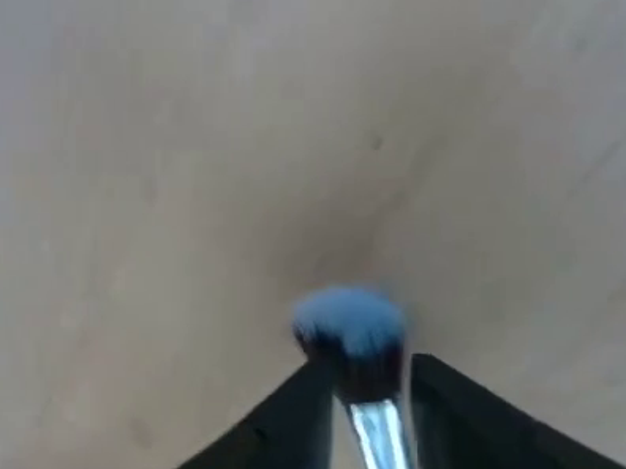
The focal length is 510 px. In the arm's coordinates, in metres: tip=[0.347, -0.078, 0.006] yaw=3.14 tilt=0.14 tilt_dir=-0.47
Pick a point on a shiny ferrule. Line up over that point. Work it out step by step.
Shiny ferrule: at (375, 428)
Spot straight below the gripper: (356, 368)
Offset right in the picture ≈ 0.004 m
Offset up in the picture ≈ -0.014 m
Picture right, in the arm's axes = (cos(yaw), sin(yaw)) = (cos(3.14), sin(3.14)) = (-1.000, 0.002)
Picture up, in the arm's axes = (-sin(yaw), cos(yaw)) = (-0.002, -1.000)
Move = offset right * picture right + offset up * picture up = 0.004 * (-1.000, 0.002) + (-0.014) * (-0.002, -1.000) = (-0.004, 0.014) m
Target = tip + move = (0.347, -0.078) + (-0.004, 0.014) = (0.343, -0.064) m
Length of the move = sqrt((-0.004)^2 + 0.014^2) = 0.015 m
Already lined up (within 0.02 m)? 0.015 < 0.02, so yes
